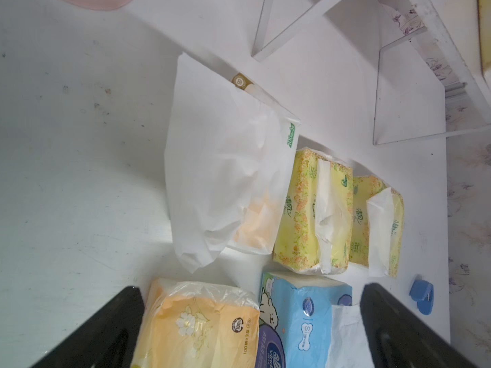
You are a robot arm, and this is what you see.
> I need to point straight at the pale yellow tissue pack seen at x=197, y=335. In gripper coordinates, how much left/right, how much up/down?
Left: 4.3 cm, down: 9.8 cm
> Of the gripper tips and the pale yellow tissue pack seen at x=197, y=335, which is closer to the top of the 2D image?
The gripper tips
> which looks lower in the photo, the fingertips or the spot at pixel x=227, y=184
The fingertips
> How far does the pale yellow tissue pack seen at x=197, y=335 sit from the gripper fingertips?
Approx. 11.4 cm
